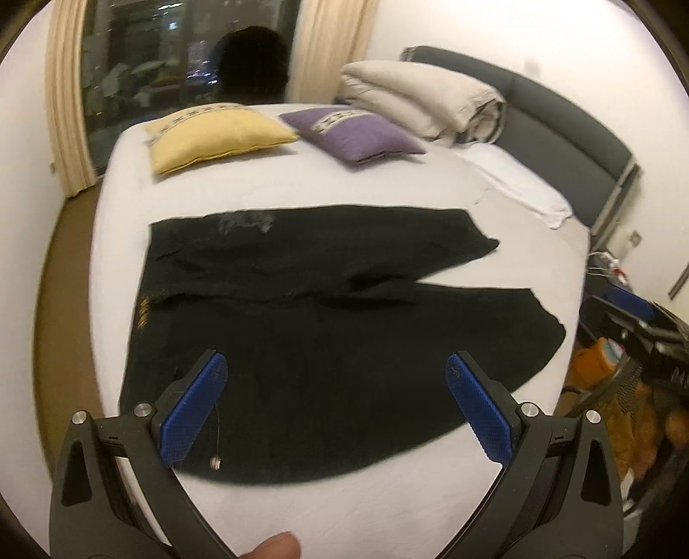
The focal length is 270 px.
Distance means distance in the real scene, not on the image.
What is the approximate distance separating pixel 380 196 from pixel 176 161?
54.9cm

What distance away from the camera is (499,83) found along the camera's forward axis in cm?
132.0

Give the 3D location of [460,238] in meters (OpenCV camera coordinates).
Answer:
(0.318, -0.109, 0.629)

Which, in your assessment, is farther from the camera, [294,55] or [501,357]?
[294,55]

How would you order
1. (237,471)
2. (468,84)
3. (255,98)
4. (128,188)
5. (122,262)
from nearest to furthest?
(237,471), (122,262), (128,188), (468,84), (255,98)

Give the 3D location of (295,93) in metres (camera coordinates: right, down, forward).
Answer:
(-0.432, -1.903, 2.199)

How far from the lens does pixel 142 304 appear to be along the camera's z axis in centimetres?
30.0

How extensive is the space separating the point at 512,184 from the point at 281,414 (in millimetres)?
1546

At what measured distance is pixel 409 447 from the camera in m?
0.26

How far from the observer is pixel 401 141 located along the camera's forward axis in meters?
0.88

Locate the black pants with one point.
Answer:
[327, 327]

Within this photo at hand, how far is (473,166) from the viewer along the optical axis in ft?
4.21

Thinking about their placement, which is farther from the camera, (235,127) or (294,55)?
(294,55)

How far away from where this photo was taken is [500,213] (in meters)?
0.88

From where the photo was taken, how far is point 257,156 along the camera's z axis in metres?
0.71

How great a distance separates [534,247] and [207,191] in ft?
3.44

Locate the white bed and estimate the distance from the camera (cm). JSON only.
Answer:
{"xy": [388, 495], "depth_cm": 22.0}

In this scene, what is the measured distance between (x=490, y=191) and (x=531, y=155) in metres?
0.88

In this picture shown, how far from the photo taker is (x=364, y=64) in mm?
1462
